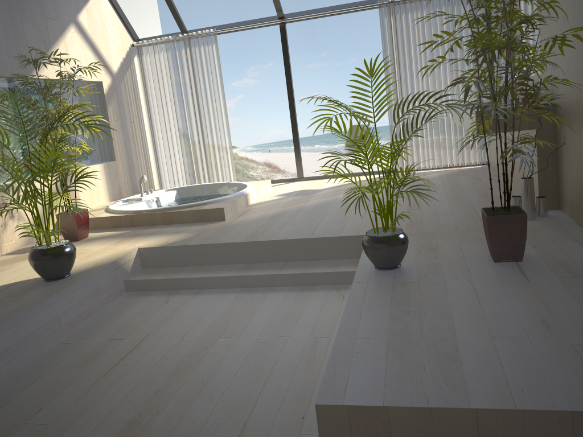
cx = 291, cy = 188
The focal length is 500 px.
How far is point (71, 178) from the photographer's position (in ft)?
11.6

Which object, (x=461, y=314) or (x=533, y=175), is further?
(x=533, y=175)

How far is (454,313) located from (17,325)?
7.59 feet

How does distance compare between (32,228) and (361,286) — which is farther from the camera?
(32,228)

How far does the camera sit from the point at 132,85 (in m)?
6.74

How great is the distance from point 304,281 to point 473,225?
1.24m

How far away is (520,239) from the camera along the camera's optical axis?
265 cm

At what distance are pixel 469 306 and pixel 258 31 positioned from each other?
49.9ft

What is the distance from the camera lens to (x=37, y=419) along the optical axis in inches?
87.2

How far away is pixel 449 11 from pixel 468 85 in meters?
4.01

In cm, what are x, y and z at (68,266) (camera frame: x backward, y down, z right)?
(-341, 53, -151)

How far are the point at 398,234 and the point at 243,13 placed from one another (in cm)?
1480

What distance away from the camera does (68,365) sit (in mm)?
2702

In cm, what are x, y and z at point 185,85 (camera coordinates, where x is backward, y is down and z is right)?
(-674, -138, -141)

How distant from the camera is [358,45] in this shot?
16.2m

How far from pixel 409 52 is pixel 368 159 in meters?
3.79

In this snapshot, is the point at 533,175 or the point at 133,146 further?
the point at 133,146

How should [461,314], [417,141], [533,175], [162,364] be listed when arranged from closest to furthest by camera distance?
[461,314] → [162,364] → [533,175] → [417,141]

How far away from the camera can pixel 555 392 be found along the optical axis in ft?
5.02

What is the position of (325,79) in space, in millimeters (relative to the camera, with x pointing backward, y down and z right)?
(-16508, -3550, 1110)

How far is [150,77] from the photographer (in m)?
6.85

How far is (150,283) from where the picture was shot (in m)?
3.76

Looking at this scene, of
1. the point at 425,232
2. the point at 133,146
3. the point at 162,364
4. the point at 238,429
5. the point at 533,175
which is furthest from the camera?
the point at 133,146
